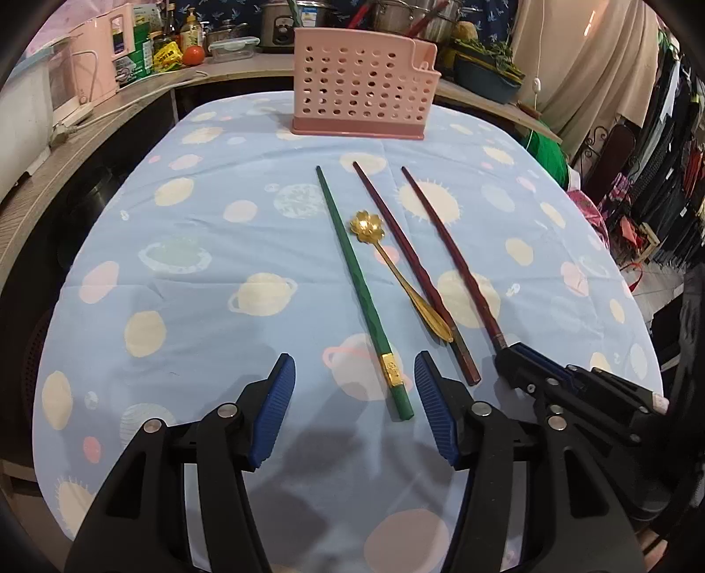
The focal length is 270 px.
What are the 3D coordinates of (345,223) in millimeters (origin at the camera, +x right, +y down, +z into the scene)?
(-6, -51, 217)

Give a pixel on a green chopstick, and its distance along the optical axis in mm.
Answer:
(357,278), 183 mm

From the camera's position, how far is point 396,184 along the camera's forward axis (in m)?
0.257

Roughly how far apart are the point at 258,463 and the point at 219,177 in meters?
0.260

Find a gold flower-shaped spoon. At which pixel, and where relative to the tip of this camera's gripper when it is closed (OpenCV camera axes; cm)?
[397, 273], offset (3.2, -4.3, 6.3)

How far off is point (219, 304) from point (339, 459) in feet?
0.391

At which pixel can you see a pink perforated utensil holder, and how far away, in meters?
(361,84), 0.259 meters

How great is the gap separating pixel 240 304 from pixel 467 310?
15.6cm

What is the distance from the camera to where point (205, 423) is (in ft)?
0.219

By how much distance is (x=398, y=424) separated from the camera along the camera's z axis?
5.31 inches

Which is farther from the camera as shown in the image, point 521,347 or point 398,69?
point 398,69

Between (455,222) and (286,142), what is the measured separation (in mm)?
218

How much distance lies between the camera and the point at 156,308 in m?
0.151

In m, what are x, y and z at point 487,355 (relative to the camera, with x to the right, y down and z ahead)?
(0.090, 0.047, 0.163)

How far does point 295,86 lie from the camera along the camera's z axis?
257 millimetres

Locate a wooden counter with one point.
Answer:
(90, 132)

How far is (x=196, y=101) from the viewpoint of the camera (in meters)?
0.517

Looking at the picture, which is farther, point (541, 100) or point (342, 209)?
point (541, 100)

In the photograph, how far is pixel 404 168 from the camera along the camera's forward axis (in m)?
0.274

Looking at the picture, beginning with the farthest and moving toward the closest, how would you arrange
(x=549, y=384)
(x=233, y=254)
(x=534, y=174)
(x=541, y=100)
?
(x=541, y=100)
(x=534, y=174)
(x=233, y=254)
(x=549, y=384)

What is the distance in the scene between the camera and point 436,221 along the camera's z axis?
23.0 cm
